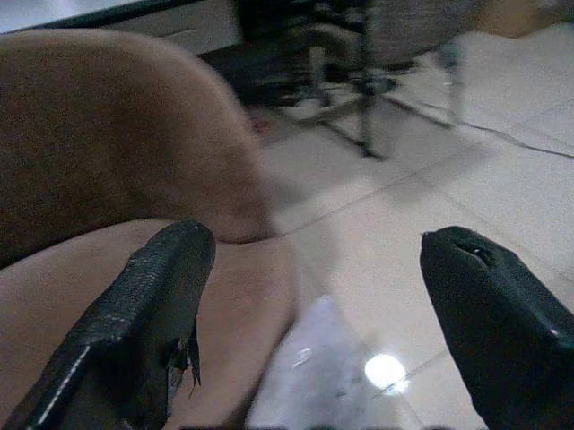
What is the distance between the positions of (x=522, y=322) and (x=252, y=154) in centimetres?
52.9

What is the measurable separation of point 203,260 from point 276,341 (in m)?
0.471

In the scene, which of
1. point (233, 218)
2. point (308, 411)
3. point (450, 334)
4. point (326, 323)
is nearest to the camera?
point (450, 334)

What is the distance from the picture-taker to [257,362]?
50.1cm

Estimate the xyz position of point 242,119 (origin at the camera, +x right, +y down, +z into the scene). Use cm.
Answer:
(-7.6, -15.0, 58.1)

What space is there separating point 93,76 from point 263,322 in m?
0.503

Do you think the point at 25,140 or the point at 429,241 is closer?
the point at 429,241

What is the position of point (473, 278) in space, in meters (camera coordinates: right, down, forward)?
(0.037, 0.013, 0.074)

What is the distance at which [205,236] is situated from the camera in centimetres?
9.5

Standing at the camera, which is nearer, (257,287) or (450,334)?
(450,334)

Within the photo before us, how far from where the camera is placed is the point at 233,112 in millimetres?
576

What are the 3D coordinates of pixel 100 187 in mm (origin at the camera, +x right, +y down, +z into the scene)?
(-363, -51, 700)

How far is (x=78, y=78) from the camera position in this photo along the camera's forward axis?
24.78 inches

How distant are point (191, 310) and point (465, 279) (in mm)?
59

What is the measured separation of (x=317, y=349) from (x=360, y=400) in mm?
86

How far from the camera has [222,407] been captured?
462mm

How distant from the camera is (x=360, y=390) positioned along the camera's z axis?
487mm

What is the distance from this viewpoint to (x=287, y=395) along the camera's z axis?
45.3 centimetres

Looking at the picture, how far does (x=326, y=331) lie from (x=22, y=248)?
0.615 meters

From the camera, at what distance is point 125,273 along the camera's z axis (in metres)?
0.070

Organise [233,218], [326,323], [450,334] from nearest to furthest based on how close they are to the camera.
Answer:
[450,334] → [326,323] → [233,218]

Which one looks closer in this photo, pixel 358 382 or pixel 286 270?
pixel 358 382

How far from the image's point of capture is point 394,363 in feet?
2.739
